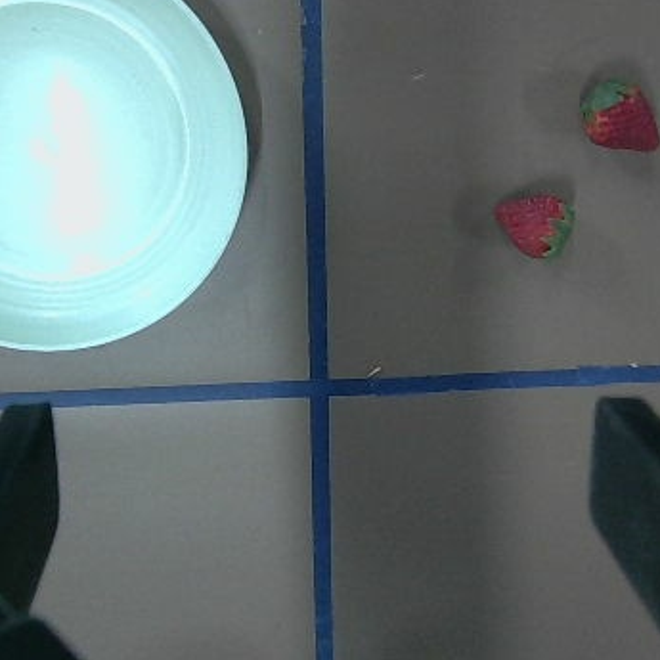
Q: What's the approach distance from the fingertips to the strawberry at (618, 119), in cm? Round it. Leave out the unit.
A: 26
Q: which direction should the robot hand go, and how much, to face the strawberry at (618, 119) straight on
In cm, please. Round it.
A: right 15 and up 2
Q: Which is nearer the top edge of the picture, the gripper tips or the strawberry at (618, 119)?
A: the strawberry at (618, 119)
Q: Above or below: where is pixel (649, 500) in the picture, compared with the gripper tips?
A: below
